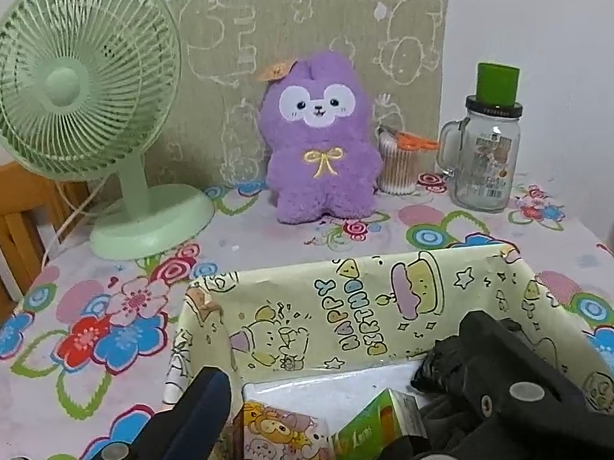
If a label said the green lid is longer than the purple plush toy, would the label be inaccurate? yes
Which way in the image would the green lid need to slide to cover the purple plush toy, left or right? left
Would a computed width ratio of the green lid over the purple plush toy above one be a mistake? yes
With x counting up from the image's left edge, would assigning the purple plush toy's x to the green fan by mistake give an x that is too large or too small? too large
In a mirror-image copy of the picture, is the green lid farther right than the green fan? no
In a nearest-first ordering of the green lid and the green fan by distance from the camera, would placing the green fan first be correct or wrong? correct
